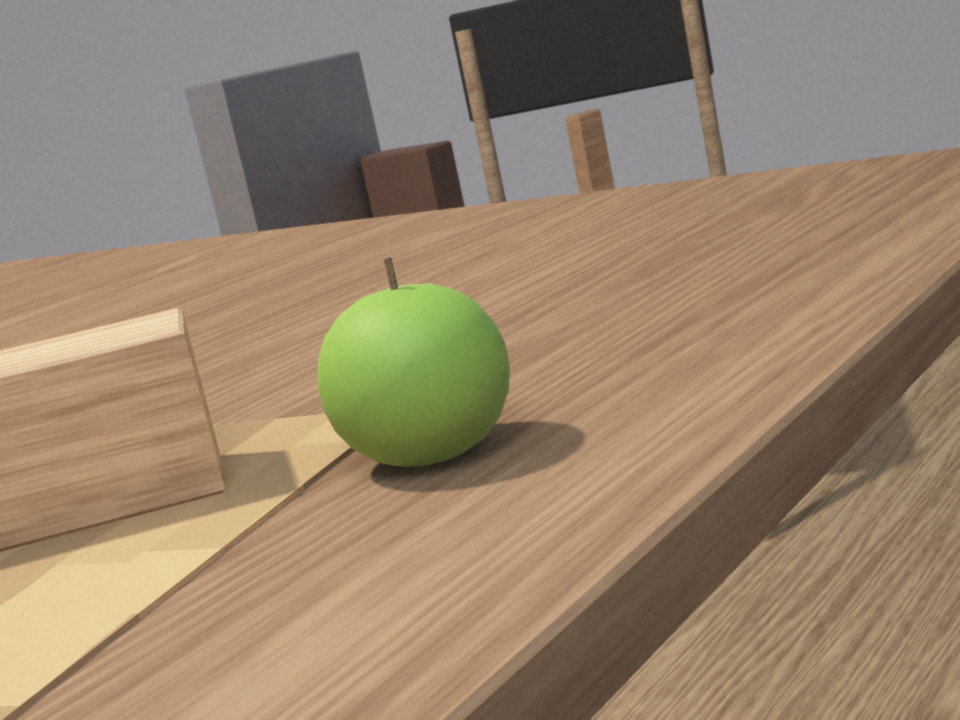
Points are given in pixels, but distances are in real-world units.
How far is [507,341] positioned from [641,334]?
6.4 cm

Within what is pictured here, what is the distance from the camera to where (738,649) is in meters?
1.78

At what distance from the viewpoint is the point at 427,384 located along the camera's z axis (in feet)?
1.36

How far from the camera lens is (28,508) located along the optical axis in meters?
0.44

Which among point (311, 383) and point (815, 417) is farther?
point (311, 383)

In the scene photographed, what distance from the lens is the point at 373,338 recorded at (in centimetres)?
41.9

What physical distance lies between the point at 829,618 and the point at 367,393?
1.51 meters

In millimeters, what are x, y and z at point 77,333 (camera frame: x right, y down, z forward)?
(-138, -9, 477)

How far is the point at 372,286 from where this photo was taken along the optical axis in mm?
796

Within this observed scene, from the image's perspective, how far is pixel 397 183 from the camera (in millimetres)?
2553

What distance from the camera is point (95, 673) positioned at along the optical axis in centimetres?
33.7

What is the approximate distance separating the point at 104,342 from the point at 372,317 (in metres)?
0.09

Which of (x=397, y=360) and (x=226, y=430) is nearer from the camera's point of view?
(x=397, y=360)

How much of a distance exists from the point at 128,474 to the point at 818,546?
1.72 m

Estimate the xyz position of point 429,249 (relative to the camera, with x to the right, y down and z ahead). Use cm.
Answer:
(-3.2, -7.0, 88.7)

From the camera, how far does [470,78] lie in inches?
93.41

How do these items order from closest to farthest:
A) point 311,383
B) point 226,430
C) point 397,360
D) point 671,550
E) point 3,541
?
point 671,550
point 397,360
point 3,541
point 226,430
point 311,383

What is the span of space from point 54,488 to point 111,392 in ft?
0.12

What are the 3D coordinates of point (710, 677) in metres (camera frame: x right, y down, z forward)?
(0.284, 0.392, 1.723)

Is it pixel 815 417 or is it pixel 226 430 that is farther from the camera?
pixel 226 430

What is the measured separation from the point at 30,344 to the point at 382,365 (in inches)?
5.44

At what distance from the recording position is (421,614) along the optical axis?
33.1 cm

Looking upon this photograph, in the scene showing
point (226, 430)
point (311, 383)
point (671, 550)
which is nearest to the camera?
point (671, 550)
